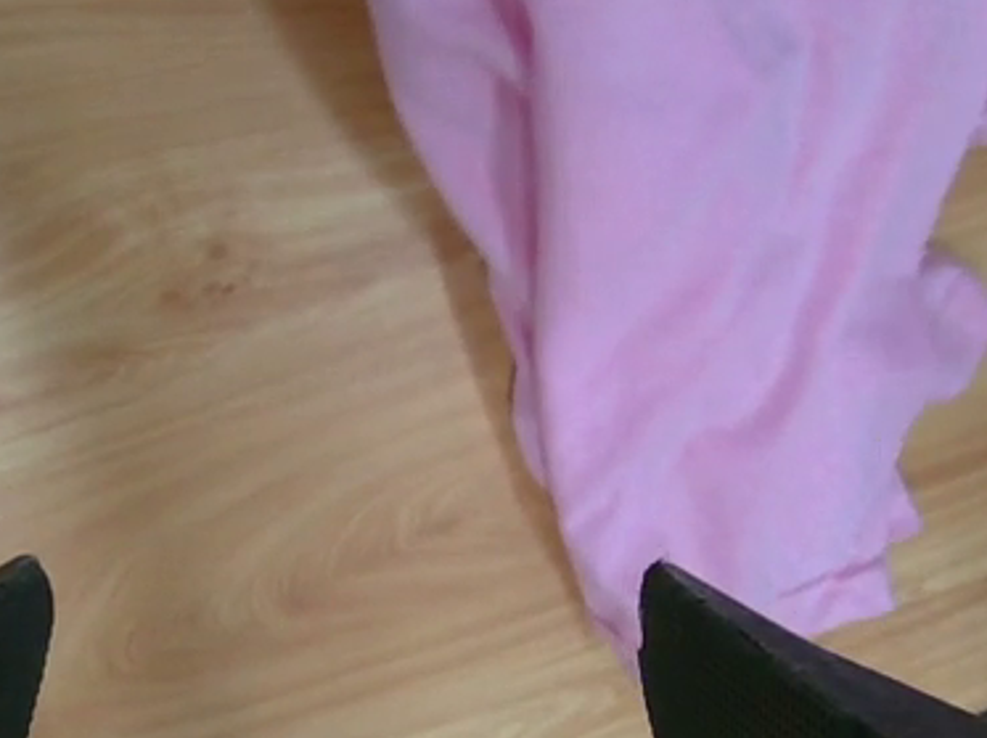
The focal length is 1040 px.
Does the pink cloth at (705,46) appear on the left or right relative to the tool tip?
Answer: Right
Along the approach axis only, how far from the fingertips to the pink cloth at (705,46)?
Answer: 15.5 cm
